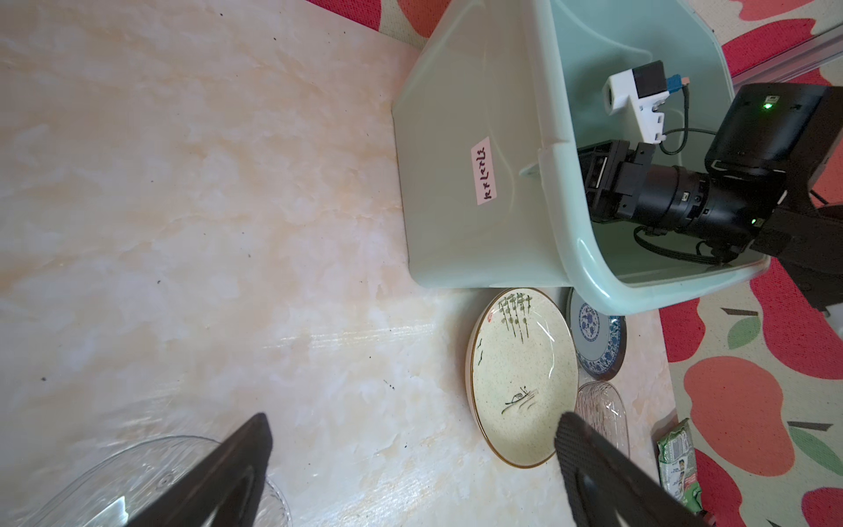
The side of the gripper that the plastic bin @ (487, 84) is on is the right.
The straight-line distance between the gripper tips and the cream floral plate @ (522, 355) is 31.1 cm.
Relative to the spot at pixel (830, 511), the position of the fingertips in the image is higher.
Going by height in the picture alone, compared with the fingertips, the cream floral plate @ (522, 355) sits higher.
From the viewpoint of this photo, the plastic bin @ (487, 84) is 18.8 cm away.
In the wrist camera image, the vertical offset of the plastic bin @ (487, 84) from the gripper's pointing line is 9.6 cm up.
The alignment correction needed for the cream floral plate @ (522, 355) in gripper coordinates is 13.8 cm right and 17.9 cm down.
